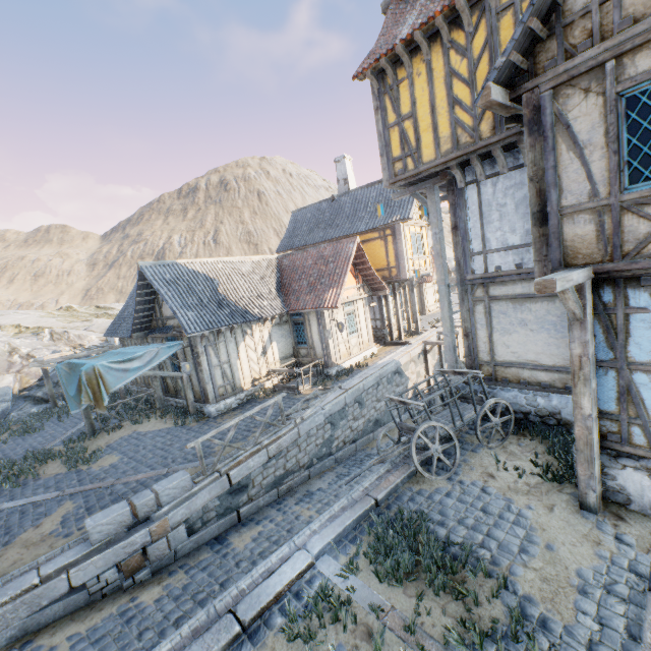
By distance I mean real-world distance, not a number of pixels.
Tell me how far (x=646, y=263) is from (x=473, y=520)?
15.9 ft

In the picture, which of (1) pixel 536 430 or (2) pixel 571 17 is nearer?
(2) pixel 571 17

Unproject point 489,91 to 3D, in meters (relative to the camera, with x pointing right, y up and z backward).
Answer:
(2.58, 3.69, -5.12)

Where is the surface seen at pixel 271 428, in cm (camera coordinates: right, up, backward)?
(-179, -340, -1071)

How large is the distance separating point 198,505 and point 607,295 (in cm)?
933

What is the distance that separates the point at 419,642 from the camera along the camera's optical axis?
3.91m

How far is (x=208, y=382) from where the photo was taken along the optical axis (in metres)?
13.1

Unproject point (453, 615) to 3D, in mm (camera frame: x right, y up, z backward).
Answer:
(1671, -3802, -4262)

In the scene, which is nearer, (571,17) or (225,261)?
(571,17)

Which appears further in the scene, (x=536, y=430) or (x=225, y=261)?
(x=225, y=261)

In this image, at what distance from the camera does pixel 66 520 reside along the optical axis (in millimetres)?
7707

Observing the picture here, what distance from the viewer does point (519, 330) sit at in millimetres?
8234

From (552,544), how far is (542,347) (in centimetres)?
444

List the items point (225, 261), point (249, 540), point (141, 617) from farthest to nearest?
point (225, 261) → point (249, 540) → point (141, 617)

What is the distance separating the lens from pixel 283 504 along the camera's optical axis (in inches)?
375

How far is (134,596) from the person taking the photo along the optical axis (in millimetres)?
6434

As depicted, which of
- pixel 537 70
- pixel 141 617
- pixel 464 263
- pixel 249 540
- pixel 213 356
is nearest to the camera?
pixel 537 70

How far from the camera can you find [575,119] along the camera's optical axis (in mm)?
4863

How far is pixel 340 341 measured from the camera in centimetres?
1619

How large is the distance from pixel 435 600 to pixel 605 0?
8.45 metres

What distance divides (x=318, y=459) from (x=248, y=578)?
642cm

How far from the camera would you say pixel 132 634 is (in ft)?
18.5

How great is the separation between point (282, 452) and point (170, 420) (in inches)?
228
